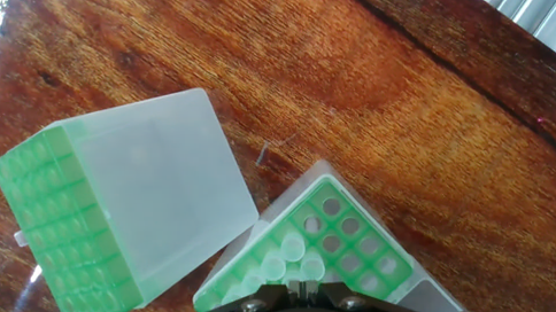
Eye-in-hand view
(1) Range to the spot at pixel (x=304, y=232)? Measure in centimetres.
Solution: about 33.2 centimeters
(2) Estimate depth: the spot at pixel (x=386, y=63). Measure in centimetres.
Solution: about 44.7 centimeters
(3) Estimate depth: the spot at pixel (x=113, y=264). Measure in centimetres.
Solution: about 32.7 centimeters
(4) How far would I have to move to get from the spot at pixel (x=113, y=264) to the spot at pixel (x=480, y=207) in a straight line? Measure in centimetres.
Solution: about 31.1 centimeters
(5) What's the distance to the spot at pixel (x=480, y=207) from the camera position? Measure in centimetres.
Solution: about 45.7 centimeters
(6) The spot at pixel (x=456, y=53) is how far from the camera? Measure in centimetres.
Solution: about 44.2 centimeters
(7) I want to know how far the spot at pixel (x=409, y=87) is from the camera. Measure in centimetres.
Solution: about 44.9 centimeters
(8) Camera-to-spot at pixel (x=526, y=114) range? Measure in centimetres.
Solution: about 44.4 centimeters
